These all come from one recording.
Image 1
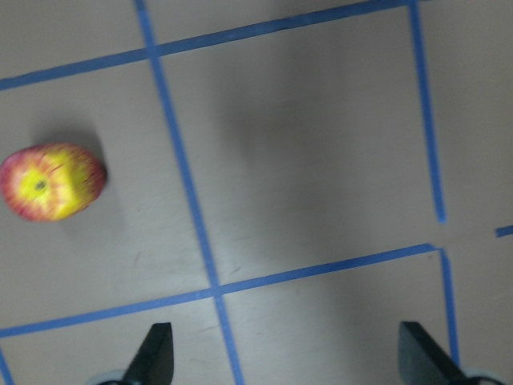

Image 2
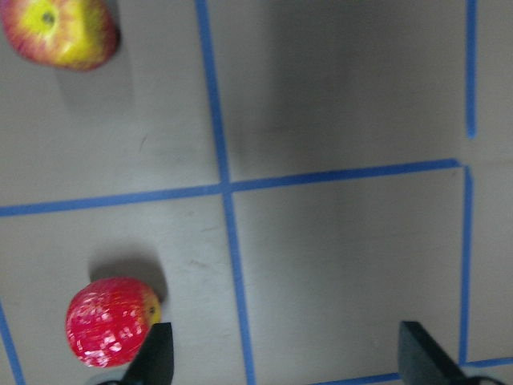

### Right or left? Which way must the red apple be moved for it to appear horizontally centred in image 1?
right

